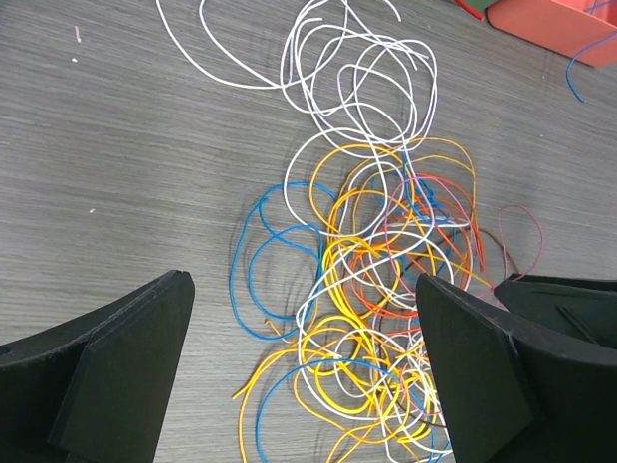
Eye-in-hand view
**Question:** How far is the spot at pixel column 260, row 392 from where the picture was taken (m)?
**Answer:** 0.312 meters

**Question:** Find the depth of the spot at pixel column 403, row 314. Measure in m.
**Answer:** 0.348 meters

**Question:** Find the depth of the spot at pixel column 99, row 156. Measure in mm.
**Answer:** 269 millimeters

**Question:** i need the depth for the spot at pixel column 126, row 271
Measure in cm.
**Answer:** 27.7 centimeters

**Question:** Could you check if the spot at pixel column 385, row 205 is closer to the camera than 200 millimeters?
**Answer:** no

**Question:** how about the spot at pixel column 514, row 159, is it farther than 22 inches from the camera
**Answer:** no

